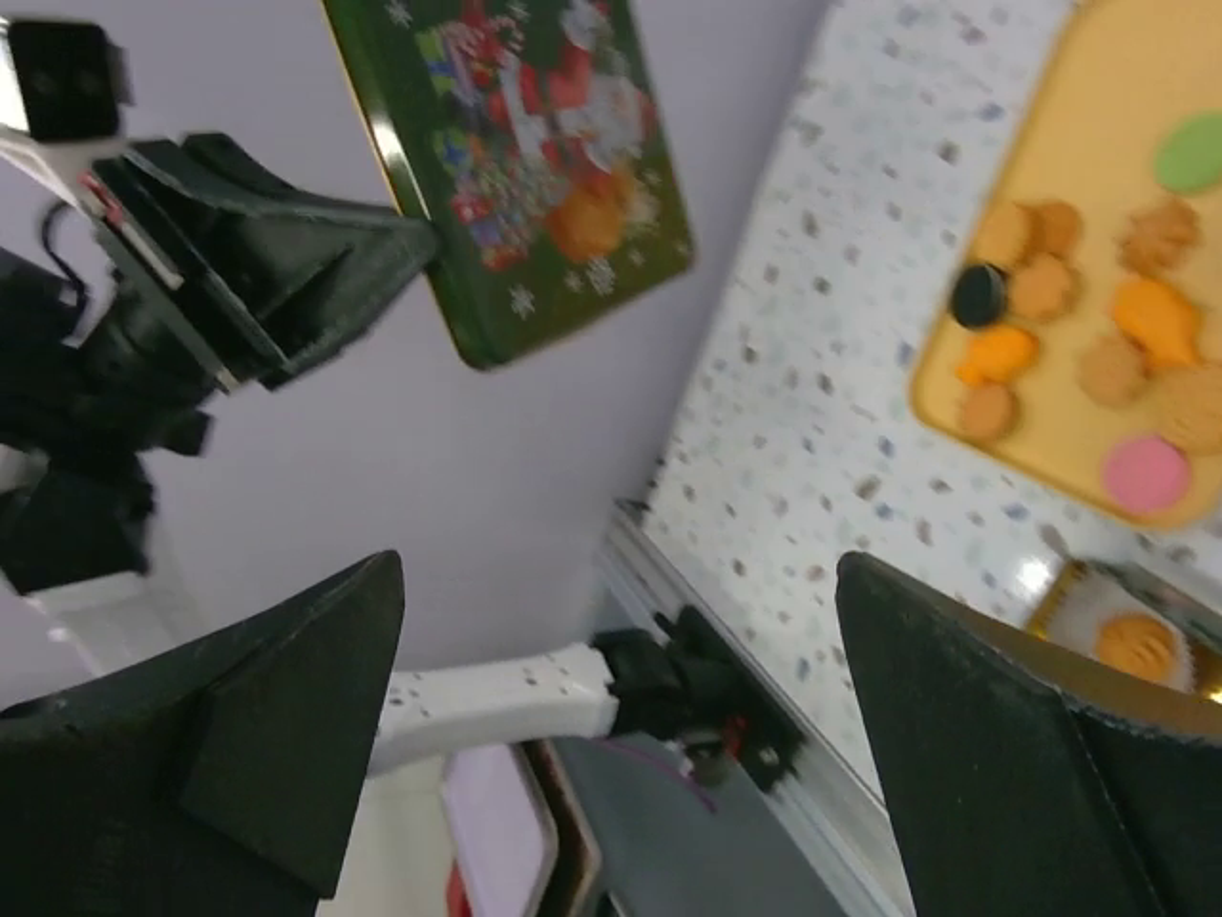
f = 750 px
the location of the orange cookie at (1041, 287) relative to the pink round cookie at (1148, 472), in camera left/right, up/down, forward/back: 0.029 metres left, 0.119 metres up and 0.059 metres forward
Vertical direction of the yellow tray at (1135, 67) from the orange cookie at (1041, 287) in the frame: up
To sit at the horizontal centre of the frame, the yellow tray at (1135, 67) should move left.
